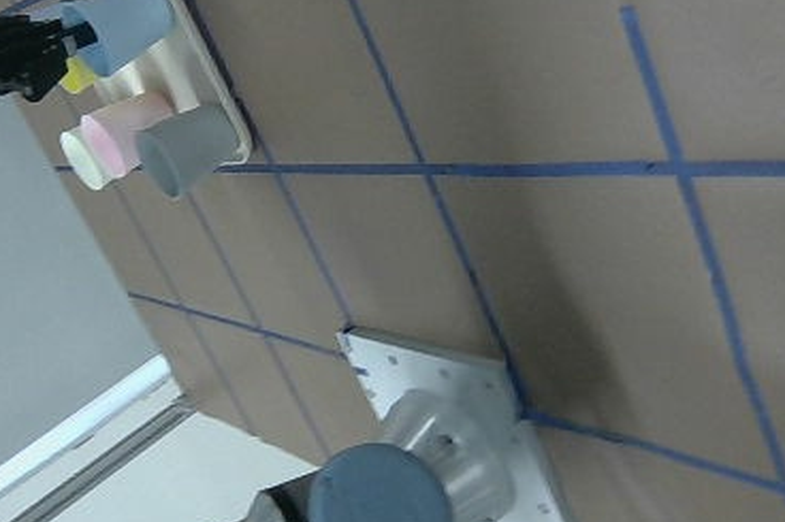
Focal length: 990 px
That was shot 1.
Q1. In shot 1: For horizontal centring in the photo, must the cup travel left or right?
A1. right

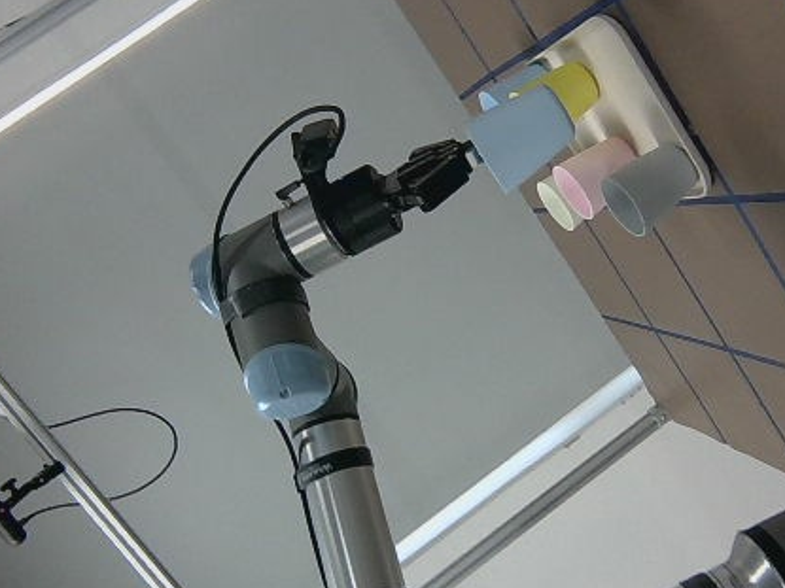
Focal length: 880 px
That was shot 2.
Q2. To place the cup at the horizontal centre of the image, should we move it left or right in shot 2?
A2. left

